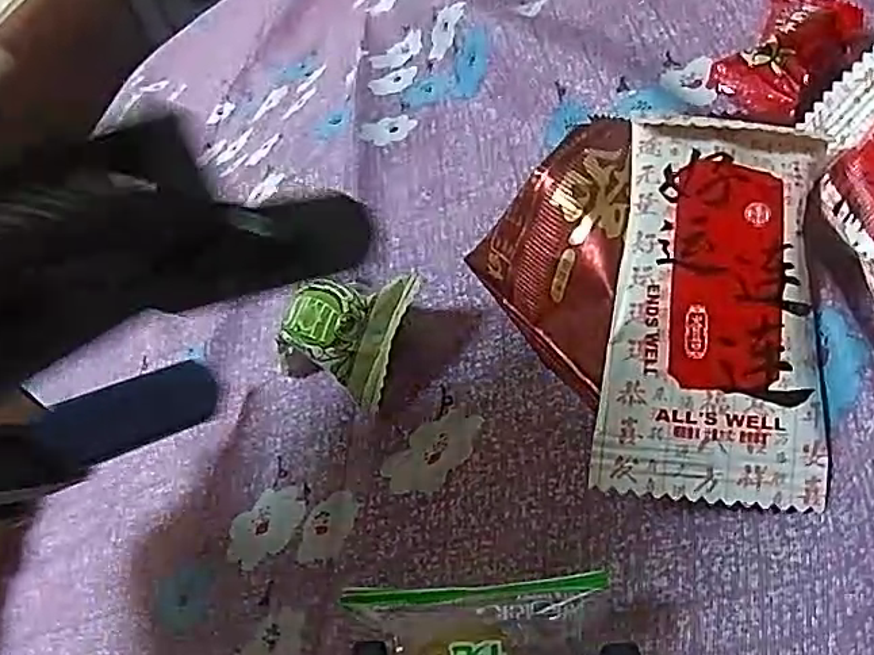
The real-world width of the white-and-red packet at (712, 379) is close to 34 millimeters.
